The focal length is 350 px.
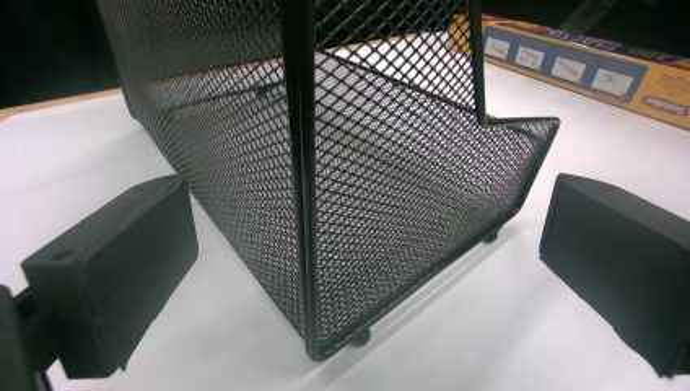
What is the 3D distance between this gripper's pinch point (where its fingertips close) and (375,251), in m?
0.03

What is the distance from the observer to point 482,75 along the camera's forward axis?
0.12 m

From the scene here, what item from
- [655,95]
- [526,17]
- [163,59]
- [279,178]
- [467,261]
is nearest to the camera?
[279,178]

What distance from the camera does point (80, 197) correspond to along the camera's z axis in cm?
24.8

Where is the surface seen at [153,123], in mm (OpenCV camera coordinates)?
(-141, -53, 261)

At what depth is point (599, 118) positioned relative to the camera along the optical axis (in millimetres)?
407

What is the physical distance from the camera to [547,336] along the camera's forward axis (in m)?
0.17

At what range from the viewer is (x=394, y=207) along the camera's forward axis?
0.13 meters

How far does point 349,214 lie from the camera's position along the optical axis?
4.40 inches

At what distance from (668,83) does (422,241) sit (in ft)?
1.36

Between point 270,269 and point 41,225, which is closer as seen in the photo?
point 270,269

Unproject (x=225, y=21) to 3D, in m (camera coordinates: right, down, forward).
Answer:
(-0.034, -0.050, 0.102)

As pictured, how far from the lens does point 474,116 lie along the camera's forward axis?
133 mm

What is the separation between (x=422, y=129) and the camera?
0.380ft

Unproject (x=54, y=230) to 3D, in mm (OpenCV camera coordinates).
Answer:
(-182, 23, 220)

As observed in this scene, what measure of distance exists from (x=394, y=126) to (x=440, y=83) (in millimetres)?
22

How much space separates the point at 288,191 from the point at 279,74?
0.118 feet

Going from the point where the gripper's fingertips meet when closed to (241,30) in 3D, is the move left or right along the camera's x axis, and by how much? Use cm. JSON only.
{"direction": "left", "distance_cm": 3.8}

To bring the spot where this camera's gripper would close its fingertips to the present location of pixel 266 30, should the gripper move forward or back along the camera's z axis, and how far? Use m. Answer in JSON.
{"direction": "back", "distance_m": 0.028}

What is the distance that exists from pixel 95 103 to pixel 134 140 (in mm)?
118

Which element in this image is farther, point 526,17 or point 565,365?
point 526,17

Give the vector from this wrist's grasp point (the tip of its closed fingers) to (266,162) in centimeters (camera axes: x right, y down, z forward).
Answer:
(-3.6, -1.7, 0.2)

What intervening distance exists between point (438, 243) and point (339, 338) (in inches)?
2.60

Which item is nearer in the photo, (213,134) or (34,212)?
(213,134)

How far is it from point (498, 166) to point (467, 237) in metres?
0.04

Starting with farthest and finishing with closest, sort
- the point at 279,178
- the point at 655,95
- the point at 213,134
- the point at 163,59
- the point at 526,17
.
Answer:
the point at 526,17
the point at 655,95
the point at 163,59
the point at 213,134
the point at 279,178

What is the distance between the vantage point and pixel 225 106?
12.5 centimetres
